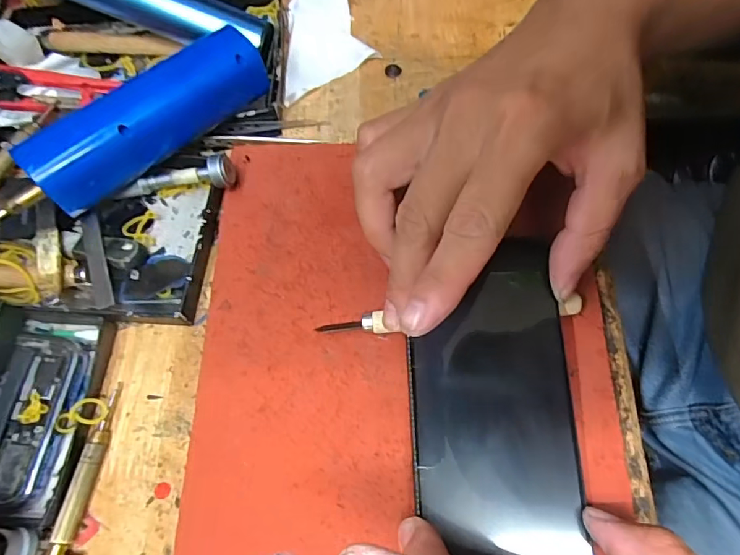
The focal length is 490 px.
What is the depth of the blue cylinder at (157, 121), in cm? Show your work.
Opposite edges: (34, 184), (260, 58)
Actual span ≈ 13.8 cm
Span in pixels = sqrt((260 - 34)^2 + (184 - 58)^2) = 259 px
Depth = focal length * actual span / span in pixels = 490 * 13.8 / 259 = 26.1 cm
